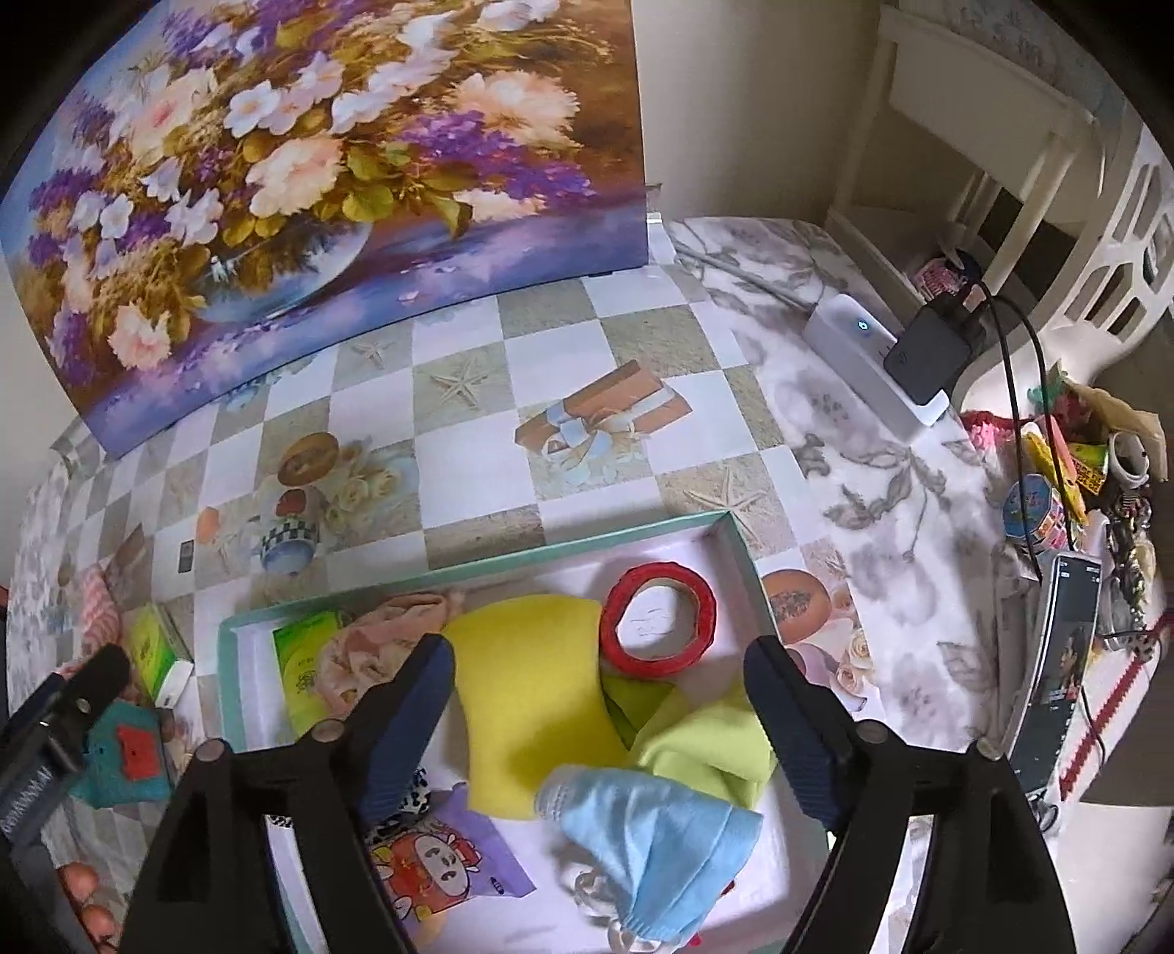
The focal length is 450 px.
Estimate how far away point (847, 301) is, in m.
0.268
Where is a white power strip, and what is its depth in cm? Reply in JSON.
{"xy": [841, 332], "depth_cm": 25.8}
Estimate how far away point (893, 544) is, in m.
0.231
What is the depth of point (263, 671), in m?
0.206
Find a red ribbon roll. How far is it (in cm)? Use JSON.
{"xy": [674, 574], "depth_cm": 21.0}
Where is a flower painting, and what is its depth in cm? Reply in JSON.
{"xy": [307, 187], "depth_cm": 19.7}
